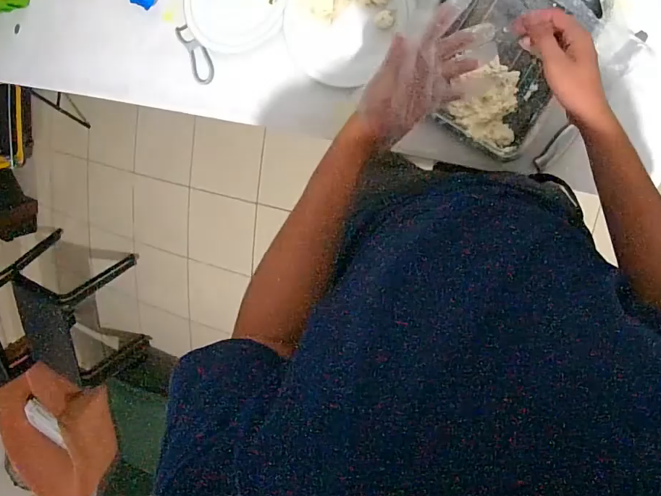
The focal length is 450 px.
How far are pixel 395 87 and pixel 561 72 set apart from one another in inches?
6.86

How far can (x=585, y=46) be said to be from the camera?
371 mm

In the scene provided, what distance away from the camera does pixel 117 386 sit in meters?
1.675

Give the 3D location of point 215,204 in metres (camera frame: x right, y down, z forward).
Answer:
(-0.430, -0.150, 1.617)

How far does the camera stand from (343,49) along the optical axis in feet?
2.185

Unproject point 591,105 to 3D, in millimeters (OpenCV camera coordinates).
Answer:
(261, -142, 377)

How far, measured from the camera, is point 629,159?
0.377 metres

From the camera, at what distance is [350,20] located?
2.108 feet

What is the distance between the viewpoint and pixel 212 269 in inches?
68.38

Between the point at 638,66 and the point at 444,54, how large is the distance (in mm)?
364

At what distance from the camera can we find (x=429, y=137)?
0.655 m

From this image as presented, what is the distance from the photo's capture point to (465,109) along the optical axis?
0.649m

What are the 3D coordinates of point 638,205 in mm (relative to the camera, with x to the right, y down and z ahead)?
(313, -36, 375)

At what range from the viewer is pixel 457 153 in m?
0.655
